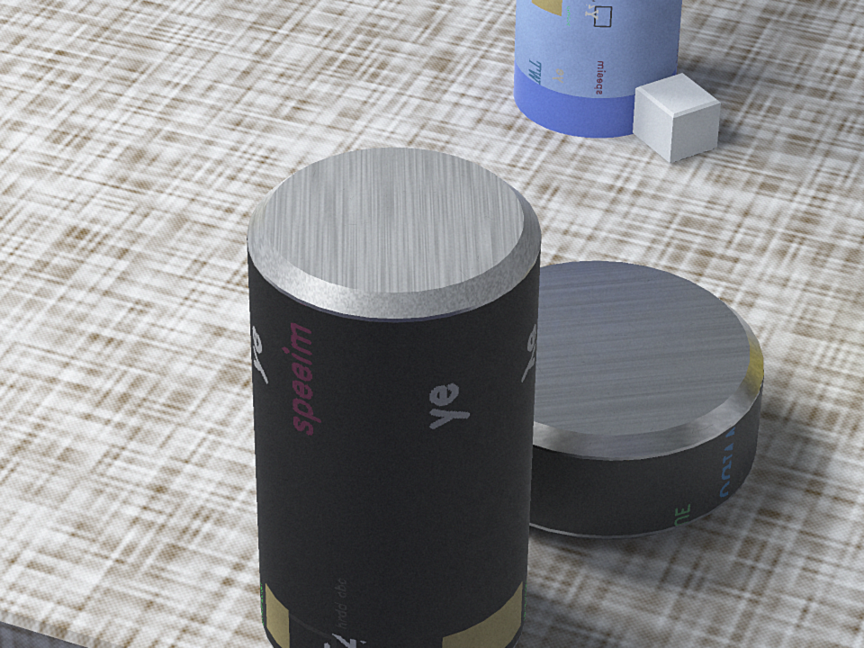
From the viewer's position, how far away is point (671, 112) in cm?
82.6

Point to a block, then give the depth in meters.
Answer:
[676, 118], 0.826 meters

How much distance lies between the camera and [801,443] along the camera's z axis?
2.375ft

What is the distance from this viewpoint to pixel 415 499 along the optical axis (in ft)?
1.97

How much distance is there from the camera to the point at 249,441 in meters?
0.72

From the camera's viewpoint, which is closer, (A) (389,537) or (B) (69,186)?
(A) (389,537)

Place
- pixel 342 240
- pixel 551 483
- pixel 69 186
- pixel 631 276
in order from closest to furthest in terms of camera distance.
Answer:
1. pixel 342 240
2. pixel 551 483
3. pixel 631 276
4. pixel 69 186

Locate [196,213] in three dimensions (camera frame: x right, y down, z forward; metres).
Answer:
(-0.072, -0.034, 0.811)

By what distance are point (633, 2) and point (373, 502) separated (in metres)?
0.27

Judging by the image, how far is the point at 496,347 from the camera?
0.58 meters

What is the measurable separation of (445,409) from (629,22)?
0.886 ft

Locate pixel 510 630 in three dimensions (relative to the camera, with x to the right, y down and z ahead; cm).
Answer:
(1.9, 7.4, 64.5)

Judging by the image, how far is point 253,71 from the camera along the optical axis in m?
0.88

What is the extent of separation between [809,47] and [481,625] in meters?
0.33

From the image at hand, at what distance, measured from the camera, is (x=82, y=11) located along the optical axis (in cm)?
91.0

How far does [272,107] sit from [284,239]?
0.28 m

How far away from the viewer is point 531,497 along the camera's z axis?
0.68m

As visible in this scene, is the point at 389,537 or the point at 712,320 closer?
the point at 389,537
